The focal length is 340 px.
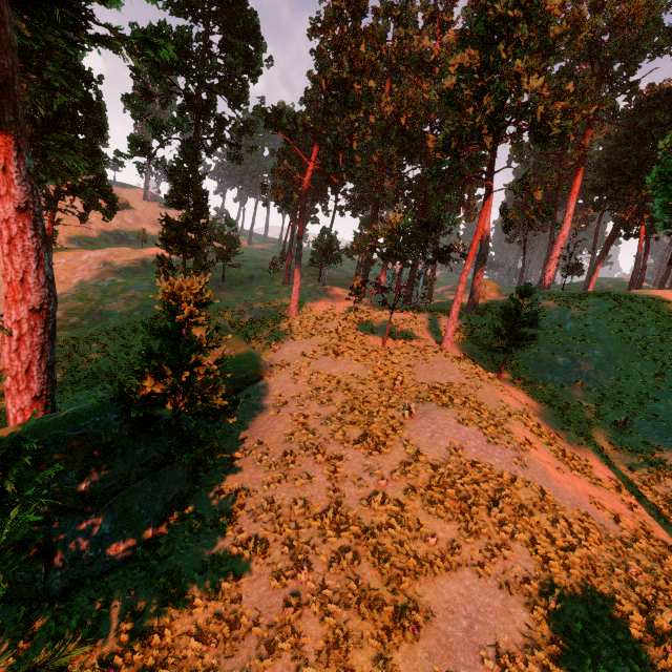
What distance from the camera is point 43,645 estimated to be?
9.33 metres

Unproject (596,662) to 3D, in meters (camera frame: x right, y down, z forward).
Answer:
(6.28, 7.85, 8.09)

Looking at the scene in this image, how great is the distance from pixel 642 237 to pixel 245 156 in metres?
75.5

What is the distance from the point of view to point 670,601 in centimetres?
996

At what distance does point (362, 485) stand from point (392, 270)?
32.1 meters

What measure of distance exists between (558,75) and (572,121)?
1254 inches

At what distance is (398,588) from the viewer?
31.1ft

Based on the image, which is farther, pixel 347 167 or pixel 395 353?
pixel 347 167

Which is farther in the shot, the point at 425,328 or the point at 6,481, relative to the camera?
the point at 425,328

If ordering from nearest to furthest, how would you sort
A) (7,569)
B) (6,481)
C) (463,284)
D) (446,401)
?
1. (6,481)
2. (7,569)
3. (446,401)
4. (463,284)

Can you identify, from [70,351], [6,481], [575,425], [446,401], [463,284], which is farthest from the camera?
[70,351]

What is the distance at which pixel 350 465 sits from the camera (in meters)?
13.0

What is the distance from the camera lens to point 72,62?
88.4 ft

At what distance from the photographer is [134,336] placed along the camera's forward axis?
3047 centimetres

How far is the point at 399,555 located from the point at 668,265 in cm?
6925

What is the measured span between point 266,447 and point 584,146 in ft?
157

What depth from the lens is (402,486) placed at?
12.1 metres

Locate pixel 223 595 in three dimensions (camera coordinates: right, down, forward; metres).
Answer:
(-3.25, 7.49, 9.68)

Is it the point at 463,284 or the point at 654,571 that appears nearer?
the point at 654,571

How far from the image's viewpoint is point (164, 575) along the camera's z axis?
1035cm

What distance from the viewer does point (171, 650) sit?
8.59m

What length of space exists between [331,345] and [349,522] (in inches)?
517

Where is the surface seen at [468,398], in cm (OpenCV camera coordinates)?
(659, 310, 1667)
